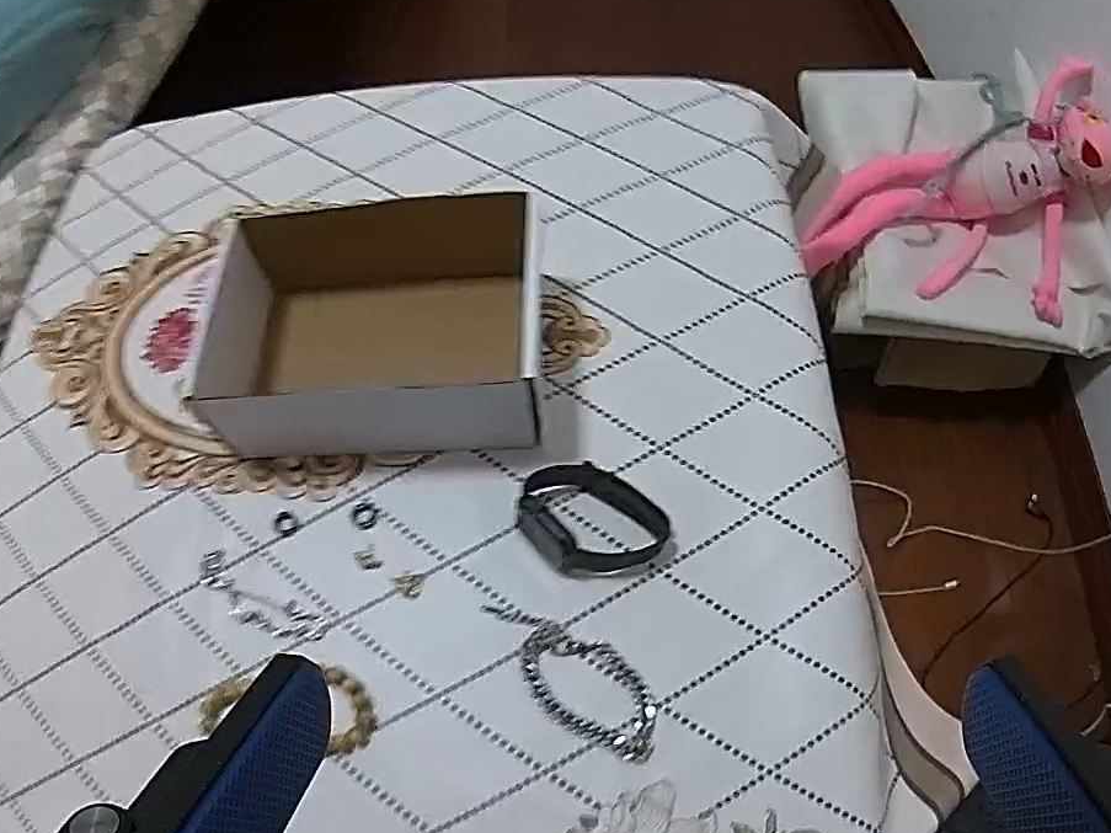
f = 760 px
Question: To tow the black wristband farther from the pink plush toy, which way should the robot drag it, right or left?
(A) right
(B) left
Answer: (B) left

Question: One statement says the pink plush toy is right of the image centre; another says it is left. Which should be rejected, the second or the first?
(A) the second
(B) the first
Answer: (A) the second

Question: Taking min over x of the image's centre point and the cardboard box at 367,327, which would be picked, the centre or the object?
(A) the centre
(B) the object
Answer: (B) the object

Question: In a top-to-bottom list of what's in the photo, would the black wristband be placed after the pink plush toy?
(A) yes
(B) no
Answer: (A) yes

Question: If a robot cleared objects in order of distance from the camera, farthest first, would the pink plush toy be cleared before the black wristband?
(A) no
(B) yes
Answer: (B) yes

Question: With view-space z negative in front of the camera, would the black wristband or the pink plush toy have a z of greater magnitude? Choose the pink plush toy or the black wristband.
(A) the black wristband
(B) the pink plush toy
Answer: (B) the pink plush toy

